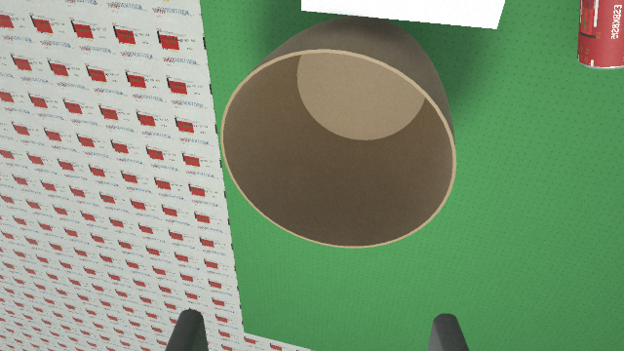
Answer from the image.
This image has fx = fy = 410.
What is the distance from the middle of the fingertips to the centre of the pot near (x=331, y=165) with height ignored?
17.3 cm
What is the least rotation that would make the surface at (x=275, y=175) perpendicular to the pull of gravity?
85°
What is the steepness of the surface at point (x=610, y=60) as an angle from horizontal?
19°
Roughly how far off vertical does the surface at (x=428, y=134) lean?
11°
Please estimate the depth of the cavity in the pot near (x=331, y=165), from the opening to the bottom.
19.9 cm
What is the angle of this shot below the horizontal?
50°
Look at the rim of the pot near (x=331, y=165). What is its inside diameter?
24.2 cm
